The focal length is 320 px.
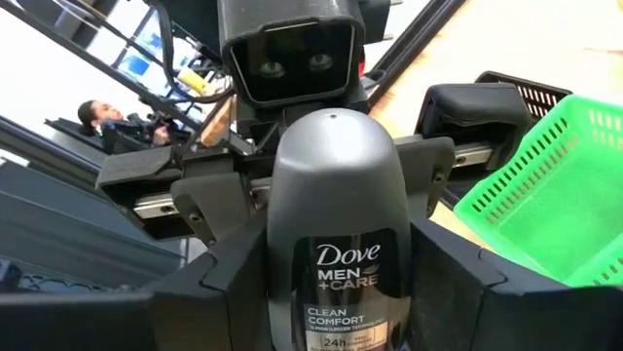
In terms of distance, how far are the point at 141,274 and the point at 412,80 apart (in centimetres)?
228.2

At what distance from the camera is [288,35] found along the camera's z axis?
10.8cm

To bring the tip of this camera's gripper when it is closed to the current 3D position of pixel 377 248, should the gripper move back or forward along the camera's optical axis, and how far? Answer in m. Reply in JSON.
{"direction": "back", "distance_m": 0.029}

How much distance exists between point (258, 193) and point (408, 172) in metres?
0.07

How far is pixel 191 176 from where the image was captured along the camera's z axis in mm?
129

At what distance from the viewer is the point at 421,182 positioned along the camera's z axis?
12.6cm

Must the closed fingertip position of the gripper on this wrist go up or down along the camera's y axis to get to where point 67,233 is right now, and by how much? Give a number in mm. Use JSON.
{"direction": "down", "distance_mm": 341}

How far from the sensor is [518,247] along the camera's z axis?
0.30 m

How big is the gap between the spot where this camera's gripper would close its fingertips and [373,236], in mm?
31

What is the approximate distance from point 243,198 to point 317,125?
5.5 centimetres

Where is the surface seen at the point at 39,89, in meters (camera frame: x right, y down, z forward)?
(-1.828, -0.583, 2.127)

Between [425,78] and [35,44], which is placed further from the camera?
[35,44]

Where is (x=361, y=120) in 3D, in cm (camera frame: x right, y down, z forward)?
(1.3, -1.4, 8.3)

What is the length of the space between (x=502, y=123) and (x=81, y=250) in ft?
8.09

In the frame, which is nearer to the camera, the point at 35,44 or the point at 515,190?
the point at 515,190

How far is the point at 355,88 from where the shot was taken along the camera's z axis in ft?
0.47

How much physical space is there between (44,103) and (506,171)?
9.062ft

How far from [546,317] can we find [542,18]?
1.738 ft

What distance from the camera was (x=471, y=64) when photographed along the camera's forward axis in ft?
1.58

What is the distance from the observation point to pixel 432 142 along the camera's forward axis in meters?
0.12

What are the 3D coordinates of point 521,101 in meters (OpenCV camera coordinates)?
(0.087, -0.030, 0.130)

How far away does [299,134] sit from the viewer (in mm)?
81

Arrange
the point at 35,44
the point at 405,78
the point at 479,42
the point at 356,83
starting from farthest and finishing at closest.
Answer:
the point at 35,44 > the point at 405,78 > the point at 479,42 > the point at 356,83

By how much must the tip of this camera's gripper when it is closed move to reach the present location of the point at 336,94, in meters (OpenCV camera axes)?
(0.001, -0.055, 0.033)

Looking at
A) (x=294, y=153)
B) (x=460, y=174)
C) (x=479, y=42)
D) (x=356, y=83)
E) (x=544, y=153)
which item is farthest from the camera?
(x=479, y=42)

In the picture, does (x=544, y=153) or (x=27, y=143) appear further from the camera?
(x=27, y=143)

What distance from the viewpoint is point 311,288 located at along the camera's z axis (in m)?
0.08
